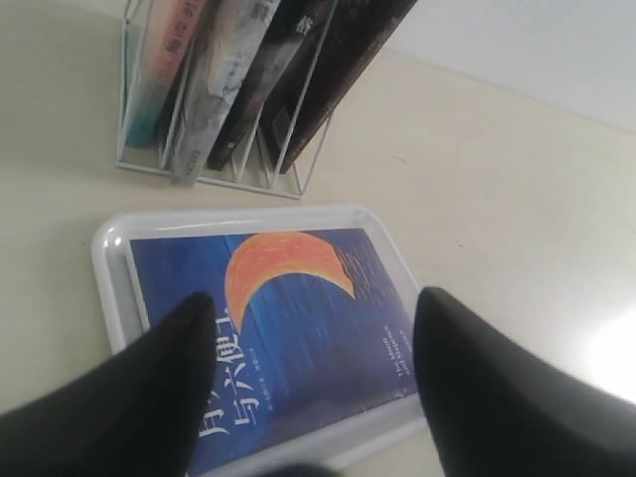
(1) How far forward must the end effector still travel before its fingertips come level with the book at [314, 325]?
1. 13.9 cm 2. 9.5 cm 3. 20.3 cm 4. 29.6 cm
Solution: 3
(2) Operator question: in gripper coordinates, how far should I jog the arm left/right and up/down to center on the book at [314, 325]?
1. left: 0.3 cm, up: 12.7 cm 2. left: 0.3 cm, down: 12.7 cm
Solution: 2
